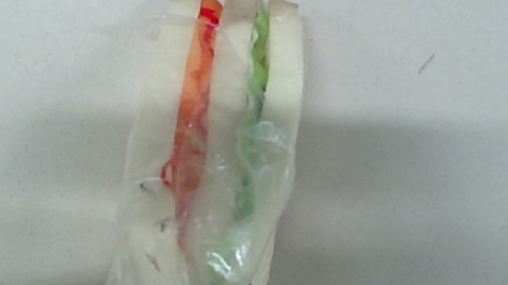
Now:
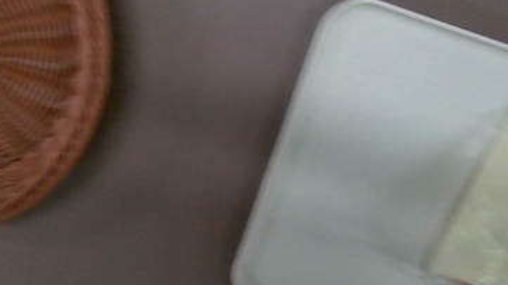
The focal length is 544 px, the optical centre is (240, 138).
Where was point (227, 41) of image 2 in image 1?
out of view
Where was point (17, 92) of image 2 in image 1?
out of view
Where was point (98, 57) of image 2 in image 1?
out of view
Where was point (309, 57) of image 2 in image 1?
out of view
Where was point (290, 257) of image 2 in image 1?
out of view
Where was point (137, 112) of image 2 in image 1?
out of view
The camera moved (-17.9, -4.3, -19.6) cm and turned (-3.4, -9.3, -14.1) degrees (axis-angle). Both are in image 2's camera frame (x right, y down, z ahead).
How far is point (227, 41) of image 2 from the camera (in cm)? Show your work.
Match in image 1: out of view, so can't triangulate
Depth by eye ≈ 41.2 cm
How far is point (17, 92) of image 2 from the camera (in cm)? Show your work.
Match in image 1: out of view, so can't triangulate
Depth by eye ≈ 42.9 cm
